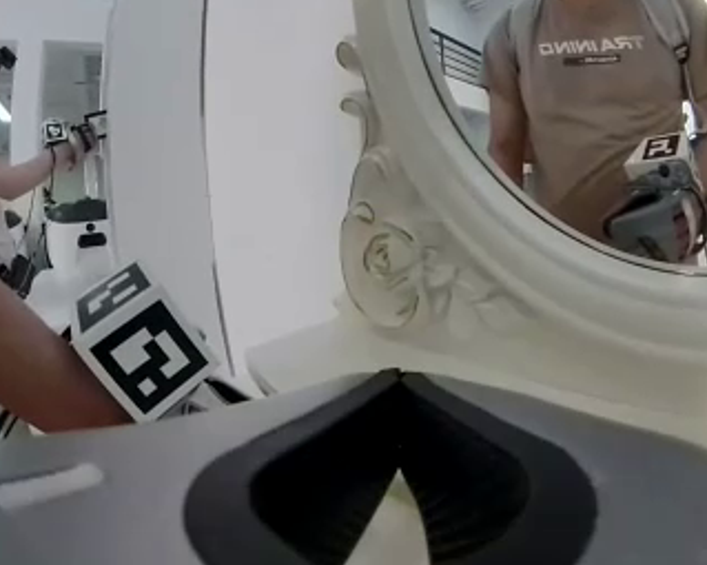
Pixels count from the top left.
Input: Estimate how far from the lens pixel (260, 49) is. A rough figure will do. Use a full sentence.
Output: The distance from the camera to pixel (260, 49) is 49 centimetres.
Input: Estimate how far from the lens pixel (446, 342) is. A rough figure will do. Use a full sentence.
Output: The distance from the camera to pixel (446, 342) is 30 centimetres.
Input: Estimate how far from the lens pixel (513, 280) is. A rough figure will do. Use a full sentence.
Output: The distance from the camera to pixel (513, 280) is 22 centimetres.
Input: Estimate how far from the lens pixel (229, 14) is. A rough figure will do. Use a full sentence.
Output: The distance from the camera to pixel (229, 14) is 56 centimetres.
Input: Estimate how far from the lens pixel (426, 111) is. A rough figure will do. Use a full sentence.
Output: The distance from the camera to pixel (426, 111) is 25 centimetres.
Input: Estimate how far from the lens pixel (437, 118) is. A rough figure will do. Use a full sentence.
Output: The distance from the camera to pixel (437, 118) is 24 centimetres.
